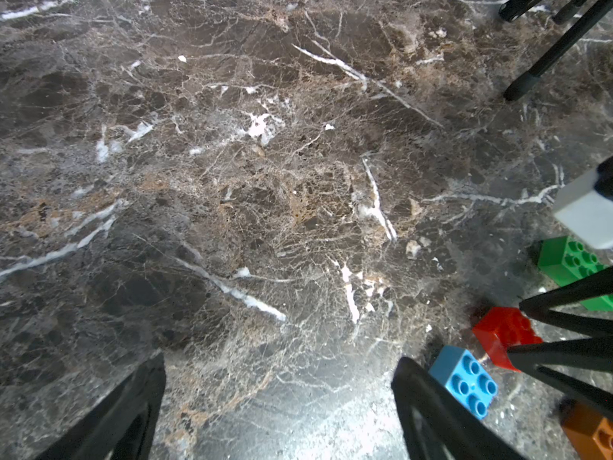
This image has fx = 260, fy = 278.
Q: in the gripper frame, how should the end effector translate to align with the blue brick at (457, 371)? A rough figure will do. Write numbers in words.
Thirteen centimetres to the right, eight centimetres down.
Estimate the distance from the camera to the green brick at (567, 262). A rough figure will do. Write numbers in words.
Twenty-three centimetres.
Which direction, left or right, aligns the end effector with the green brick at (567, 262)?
Right.
